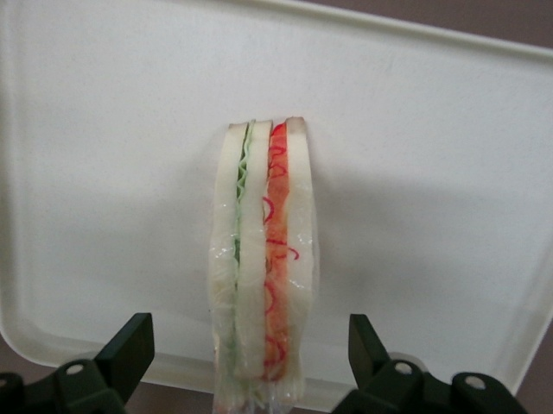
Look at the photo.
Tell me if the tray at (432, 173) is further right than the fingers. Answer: yes
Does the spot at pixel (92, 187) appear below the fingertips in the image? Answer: No.
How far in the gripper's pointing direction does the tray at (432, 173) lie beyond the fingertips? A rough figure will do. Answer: About 0.06 m, forward only.
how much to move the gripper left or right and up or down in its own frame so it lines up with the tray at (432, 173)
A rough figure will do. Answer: Shift 0.11 m right and 0.07 m up.
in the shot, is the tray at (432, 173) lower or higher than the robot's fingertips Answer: The tray at (432, 173) is higher in the shot.
